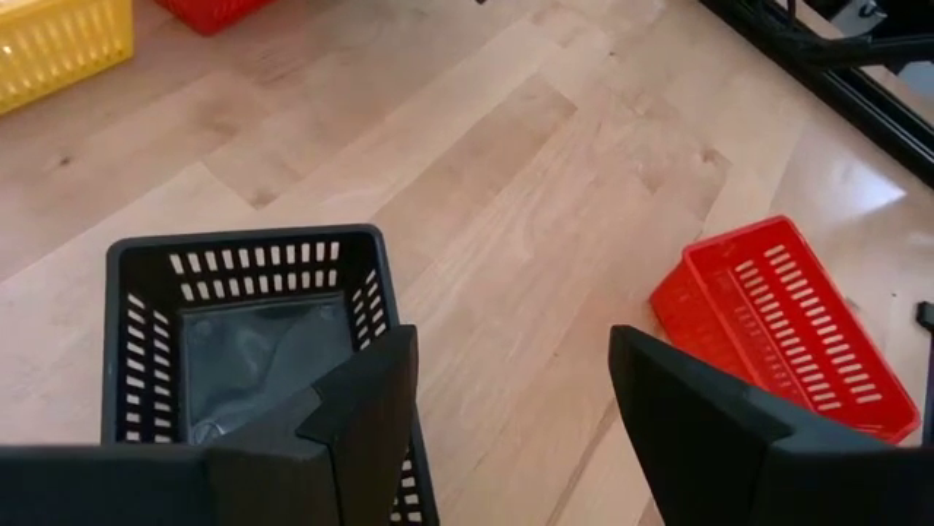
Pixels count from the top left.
Based on the wrist camera, what up or down move of the end effector aligns it with the yellow basket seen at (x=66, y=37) in cm?

That's 8.4 centimetres up, gripper frame.

How much farther forward along the gripper's pointing direction is the yellow basket than the fingertips in cm?

Roughly 16.5 centimetres ahead of the tips.

The gripper must shift which way to line up with the yellow basket, left or right?

Hmm, left.

